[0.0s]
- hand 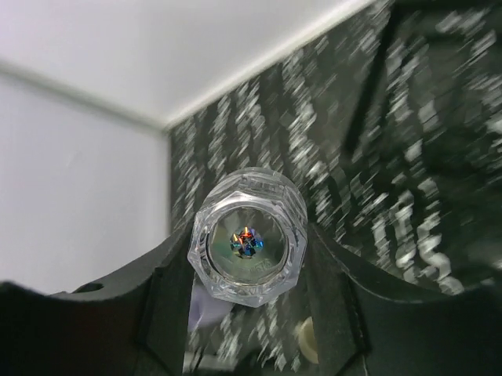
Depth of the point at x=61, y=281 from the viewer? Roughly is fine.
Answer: Approx. 76 cm.
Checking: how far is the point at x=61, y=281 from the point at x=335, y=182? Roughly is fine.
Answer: Approx. 70 cm.
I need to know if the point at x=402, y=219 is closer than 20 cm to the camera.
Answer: Nope.
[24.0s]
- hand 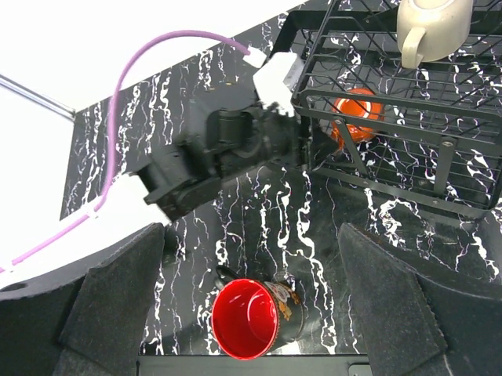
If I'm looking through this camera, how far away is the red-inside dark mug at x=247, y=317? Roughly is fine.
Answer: Approx. 47 cm.
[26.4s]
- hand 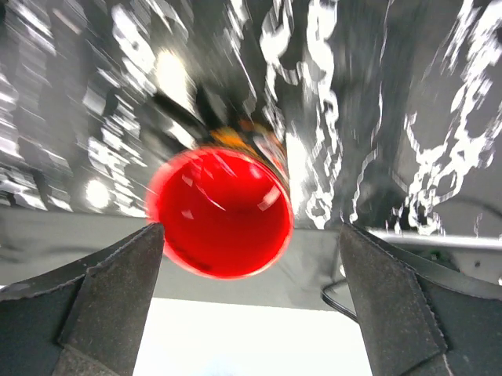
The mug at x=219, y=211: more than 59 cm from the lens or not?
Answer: Nope.
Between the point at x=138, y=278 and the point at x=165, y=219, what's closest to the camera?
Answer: The point at x=138, y=278.
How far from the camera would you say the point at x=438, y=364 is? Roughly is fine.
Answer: Approx. 7 cm.
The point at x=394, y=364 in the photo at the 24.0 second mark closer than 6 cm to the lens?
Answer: Nope.
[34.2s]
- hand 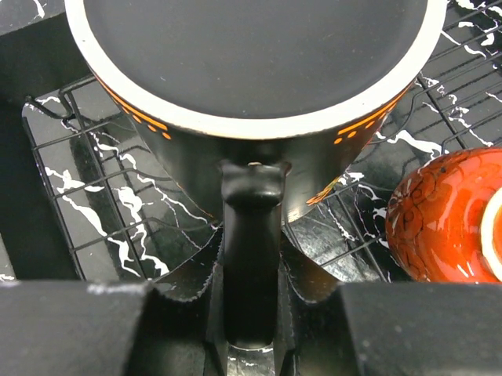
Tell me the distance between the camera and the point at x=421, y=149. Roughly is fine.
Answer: Approx. 22 cm.
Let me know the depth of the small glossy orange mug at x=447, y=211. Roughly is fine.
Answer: Approx. 13 cm.
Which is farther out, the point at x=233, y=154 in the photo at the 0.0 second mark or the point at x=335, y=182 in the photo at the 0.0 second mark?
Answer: The point at x=233, y=154 in the photo at the 0.0 second mark.
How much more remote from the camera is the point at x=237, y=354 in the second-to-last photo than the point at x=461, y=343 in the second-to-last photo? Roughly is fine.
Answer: Approx. 37 cm.
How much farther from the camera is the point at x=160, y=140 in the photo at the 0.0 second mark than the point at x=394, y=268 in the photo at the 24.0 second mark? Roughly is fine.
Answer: 97 cm.
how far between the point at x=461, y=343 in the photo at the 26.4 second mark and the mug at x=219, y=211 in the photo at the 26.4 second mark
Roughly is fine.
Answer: Approx. 25 cm.
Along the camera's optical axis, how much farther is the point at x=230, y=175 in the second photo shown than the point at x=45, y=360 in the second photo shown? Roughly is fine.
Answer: Approx. 31 cm.
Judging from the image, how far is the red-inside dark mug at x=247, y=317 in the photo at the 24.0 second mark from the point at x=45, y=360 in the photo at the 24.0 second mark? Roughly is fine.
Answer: Approx. 44 cm.
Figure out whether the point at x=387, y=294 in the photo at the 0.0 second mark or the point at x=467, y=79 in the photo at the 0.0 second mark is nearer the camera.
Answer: The point at x=387, y=294 in the photo at the 0.0 second mark.
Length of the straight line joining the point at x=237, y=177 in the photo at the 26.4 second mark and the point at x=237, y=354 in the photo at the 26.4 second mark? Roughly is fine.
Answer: Approx. 27 cm.
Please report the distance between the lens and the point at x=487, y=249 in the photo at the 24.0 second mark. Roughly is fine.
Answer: Approx. 41 cm.
